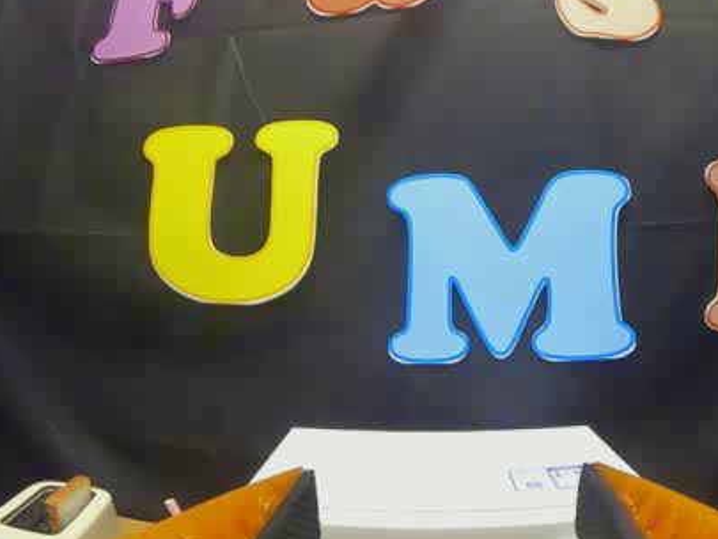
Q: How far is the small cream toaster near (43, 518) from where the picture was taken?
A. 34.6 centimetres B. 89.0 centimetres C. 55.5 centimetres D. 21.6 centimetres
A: C. 55.5 centimetres
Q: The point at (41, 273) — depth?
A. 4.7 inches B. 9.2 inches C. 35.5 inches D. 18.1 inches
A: C. 35.5 inches
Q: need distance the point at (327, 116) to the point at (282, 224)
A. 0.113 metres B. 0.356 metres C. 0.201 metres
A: C. 0.201 metres
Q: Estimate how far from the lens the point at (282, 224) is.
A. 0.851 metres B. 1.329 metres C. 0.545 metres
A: A. 0.851 metres
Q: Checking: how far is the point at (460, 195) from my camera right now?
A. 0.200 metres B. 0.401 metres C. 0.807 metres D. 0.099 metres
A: C. 0.807 metres
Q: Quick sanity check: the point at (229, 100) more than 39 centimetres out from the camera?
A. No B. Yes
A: B. Yes
